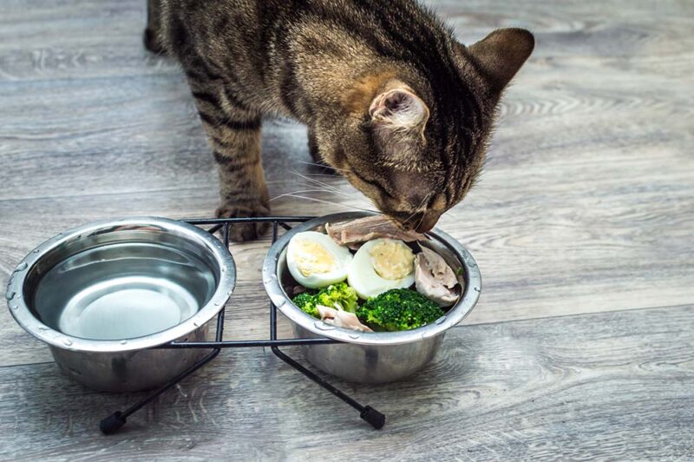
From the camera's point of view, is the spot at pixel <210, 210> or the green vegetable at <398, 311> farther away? The spot at pixel <210, 210>
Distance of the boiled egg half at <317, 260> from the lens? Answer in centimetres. Approximately 76.3 centimetres
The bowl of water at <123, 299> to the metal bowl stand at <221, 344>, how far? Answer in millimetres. Approximately 112 millimetres
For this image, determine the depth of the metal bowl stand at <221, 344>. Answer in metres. Approximately 0.697 metres
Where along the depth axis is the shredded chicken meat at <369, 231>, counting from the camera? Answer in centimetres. Approximately 78.8 centimetres
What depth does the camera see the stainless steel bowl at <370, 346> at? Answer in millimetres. Approximately 711 millimetres
